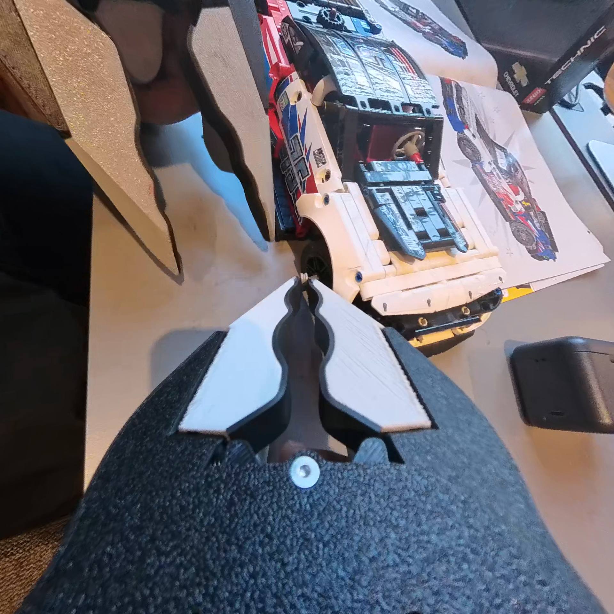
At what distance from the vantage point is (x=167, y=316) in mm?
147

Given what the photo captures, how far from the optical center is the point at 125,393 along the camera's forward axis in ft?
0.424

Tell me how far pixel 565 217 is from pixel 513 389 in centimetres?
23.7

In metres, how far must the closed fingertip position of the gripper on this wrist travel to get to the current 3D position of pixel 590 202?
0.432

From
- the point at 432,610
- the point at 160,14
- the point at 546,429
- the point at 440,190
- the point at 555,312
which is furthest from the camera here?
the point at 555,312

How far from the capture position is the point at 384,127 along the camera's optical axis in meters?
0.157

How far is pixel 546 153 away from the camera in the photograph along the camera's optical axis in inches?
13.70

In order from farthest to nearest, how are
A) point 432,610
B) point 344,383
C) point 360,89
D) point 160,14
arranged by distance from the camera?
point 360,89, point 160,14, point 344,383, point 432,610

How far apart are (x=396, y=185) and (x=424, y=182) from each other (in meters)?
0.023

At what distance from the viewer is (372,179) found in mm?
150

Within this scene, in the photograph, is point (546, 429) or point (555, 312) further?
point (555, 312)

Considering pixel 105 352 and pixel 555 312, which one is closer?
pixel 105 352

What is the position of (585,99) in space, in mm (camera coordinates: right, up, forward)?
(498, 372, 461)

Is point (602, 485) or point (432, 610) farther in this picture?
point (602, 485)

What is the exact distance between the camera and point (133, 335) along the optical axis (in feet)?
0.457

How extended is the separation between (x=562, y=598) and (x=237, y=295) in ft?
0.518

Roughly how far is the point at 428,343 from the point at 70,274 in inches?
14.02

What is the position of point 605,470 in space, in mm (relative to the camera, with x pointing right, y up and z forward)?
(228, -125, 197)

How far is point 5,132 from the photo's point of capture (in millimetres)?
269

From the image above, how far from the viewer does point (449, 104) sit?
27.3 centimetres

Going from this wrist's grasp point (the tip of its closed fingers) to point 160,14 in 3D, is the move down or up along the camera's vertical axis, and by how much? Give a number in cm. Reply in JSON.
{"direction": "up", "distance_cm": 11.5}

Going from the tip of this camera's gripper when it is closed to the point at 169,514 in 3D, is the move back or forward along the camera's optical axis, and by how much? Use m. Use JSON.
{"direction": "back", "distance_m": 0.107}

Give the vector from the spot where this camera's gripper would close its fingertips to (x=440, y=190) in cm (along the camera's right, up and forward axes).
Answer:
(9.0, 6.4, 1.9)

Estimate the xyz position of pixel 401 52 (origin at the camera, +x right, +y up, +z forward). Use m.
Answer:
(0.065, 0.176, 0.178)

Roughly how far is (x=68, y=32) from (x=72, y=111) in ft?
0.079

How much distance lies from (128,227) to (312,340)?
0.440ft

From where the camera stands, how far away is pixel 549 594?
3.8 centimetres
